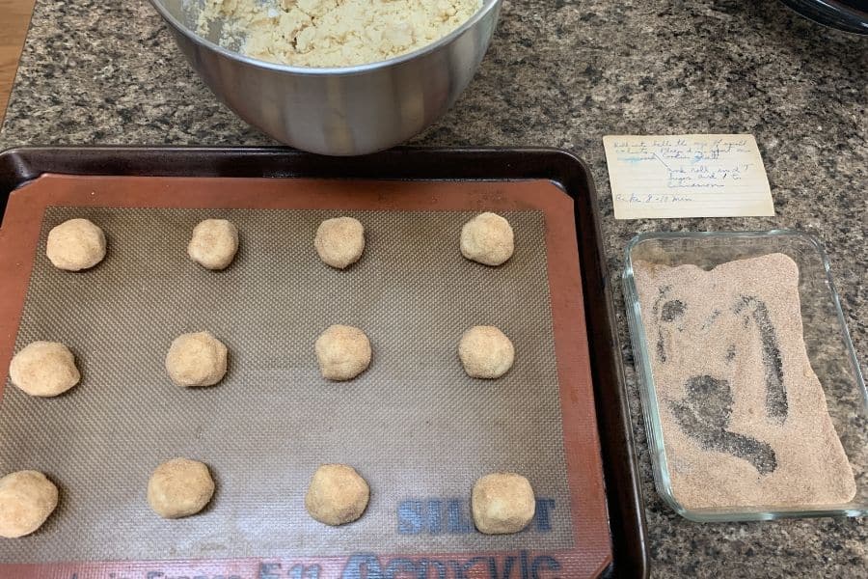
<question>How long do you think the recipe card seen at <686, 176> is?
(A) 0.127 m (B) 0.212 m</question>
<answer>A</answer>
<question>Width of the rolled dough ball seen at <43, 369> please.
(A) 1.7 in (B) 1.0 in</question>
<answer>A</answer>
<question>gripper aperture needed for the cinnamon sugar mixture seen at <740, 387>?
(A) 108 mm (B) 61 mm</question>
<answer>A</answer>
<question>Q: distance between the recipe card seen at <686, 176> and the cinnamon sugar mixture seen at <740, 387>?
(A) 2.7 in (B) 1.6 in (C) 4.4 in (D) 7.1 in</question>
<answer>D</answer>
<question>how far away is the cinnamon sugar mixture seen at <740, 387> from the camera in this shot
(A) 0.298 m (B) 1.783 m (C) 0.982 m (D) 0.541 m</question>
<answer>D</answer>
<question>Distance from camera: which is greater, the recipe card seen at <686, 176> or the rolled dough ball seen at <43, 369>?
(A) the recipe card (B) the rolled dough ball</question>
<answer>A</answer>
